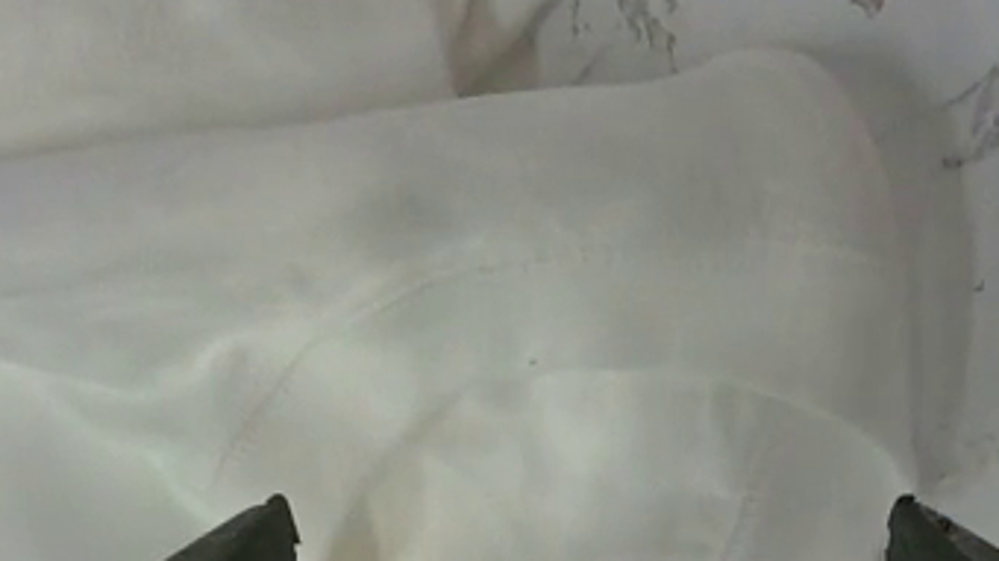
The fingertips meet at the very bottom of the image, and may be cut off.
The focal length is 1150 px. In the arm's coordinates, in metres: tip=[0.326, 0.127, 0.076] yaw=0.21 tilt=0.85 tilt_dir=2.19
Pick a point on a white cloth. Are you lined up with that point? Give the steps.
White cloth: pixel (116, 248)
Going straight down, the gripper lands at: (712, 468)
Error right in the picture ≈ -0.090 m
Error up in the picture ≈ 0.038 m
Picture right, in the arm's axes = (cos(yaw), sin(yaw)) = (cos(0.21), sin(0.21)) = (0.978, 0.208)
Picture up, in the arm's axes = (-sin(yaw), cos(yaw)) = (-0.208, 0.978)
Move = error right × picture right + error up × picture up = -0.090 × (0.978, 0.208) + 0.038 × (-0.208, 0.978) = (-0.096, 0.018) m
New position = tip + move = (0.326, 0.127) + (-0.096, 0.018) = (0.230, 0.145) m
Length of the move = √((-0.096)² + 0.018²) = 0.098 m
Lined up (within 0.02 m)? 0.098 ≥ 0.02, so no
